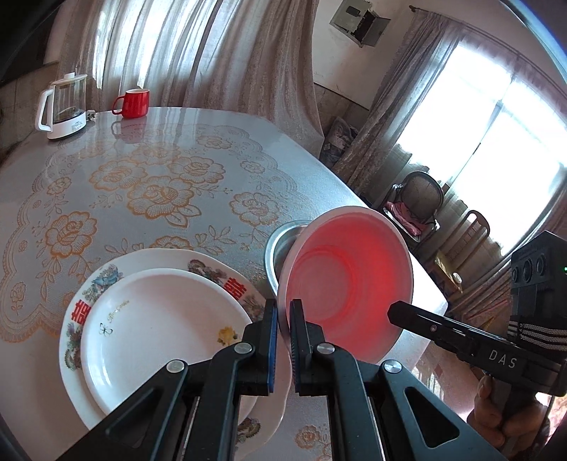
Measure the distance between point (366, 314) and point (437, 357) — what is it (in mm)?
2035

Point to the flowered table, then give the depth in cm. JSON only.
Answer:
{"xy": [177, 160], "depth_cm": 38.0}

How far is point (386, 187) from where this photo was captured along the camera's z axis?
218.8 centimetres

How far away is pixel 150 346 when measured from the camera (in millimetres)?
152

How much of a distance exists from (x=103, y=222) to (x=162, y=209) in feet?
0.308

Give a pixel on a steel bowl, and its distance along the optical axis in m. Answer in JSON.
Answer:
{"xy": [280, 241], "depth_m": 0.251}

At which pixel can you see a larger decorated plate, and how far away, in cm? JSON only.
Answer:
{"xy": [149, 257], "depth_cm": 18.1}

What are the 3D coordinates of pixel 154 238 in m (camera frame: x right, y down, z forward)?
(-0.161, -0.011, 0.244)

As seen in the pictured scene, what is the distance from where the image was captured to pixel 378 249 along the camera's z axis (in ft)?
0.524

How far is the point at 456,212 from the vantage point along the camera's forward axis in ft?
5.266

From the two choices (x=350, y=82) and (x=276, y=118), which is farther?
(x=350, y=82)

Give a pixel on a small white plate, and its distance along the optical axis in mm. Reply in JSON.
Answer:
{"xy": [156, 326], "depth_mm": 165}

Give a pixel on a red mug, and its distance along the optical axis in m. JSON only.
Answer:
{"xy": [133, 103], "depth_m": 0.420}

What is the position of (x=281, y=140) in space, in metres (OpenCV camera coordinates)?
(0.001, -0.354, 0.663)

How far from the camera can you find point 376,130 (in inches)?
78.55

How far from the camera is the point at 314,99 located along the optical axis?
1654 millimetres

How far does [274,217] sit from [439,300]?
1.369 ft

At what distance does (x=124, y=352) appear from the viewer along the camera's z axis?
0.441ft

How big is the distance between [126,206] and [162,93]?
1638mm

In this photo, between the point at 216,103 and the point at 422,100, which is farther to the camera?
the point at 422,100

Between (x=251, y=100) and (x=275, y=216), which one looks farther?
(x=251, y=100)

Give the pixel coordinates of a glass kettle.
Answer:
(64, 106)

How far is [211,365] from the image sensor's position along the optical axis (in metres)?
0.067
